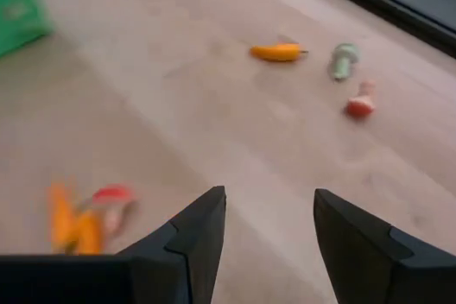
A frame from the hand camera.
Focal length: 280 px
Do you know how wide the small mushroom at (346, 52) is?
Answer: 23 mm wide.
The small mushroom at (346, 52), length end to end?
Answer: Around 35 mm long.
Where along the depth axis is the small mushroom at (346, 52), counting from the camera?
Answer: Its depth is about 285 mm.
